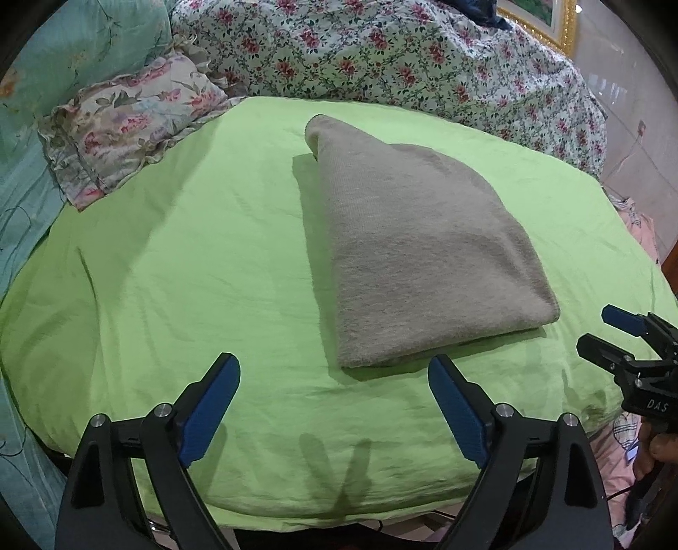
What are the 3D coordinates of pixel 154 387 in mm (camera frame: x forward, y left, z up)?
(150, 134, -78)

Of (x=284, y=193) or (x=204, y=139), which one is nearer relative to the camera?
(x=284, y=193)

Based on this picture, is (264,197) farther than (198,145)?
No

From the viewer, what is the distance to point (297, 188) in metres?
0.32

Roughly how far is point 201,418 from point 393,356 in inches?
4.98

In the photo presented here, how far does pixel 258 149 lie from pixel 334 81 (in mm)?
298

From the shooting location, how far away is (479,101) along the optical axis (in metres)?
0.48

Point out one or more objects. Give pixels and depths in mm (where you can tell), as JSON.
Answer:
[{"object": "floral quilt", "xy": [403, 55]}, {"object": "grey-beige knitted garment", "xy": [415, 254], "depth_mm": 192}, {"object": "lime green sheet", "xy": [191, 262], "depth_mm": 229}, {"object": "small floral pillow", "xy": [127, 127]}]

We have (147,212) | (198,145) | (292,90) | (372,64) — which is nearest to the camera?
(147,212)

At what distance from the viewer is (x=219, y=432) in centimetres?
14.5

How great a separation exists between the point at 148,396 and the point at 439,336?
219 mm

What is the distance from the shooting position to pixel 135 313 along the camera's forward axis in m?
0.18

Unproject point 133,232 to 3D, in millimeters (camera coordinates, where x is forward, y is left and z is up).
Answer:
(249, 248, 63)

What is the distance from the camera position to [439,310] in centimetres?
17.9

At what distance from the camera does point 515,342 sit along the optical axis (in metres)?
0.20

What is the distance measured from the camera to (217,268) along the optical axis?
22.9 centimetres

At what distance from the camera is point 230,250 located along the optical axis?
244mm

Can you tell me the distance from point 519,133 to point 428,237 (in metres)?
0.72
